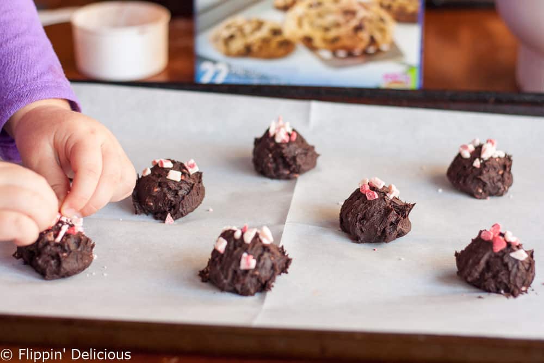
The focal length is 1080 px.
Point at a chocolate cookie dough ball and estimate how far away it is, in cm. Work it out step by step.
Position in the image: (245, 261)
Edges: (198, 273), (286, 253)
Size in pixels = √((286 - 198)² + (273 - 253)²) = 90 px
Actual size ≈ 4.0 cm
Depth = focal length · actual size / size in pixels = 1080 · 4.0 / 90 = 48.0 cm
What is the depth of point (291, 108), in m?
0.63
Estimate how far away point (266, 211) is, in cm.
54.8
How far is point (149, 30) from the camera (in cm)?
69.9
